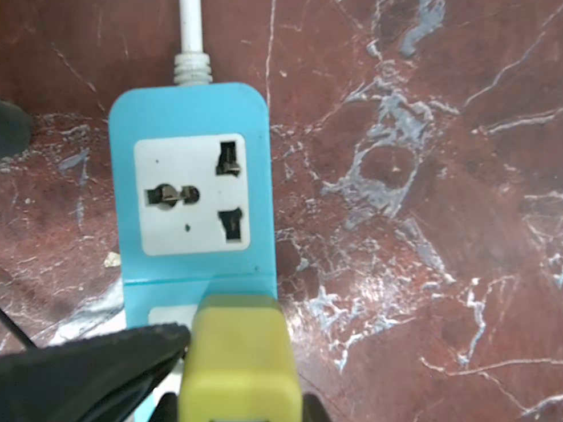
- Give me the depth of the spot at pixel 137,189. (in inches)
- 4.5in
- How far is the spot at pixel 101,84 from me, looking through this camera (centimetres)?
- 13.8cm
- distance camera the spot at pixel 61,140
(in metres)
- 0.139m
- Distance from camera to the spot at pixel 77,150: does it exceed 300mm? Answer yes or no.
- No
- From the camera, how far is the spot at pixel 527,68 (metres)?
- 0.156m
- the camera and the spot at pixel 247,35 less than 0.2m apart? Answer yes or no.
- Yes
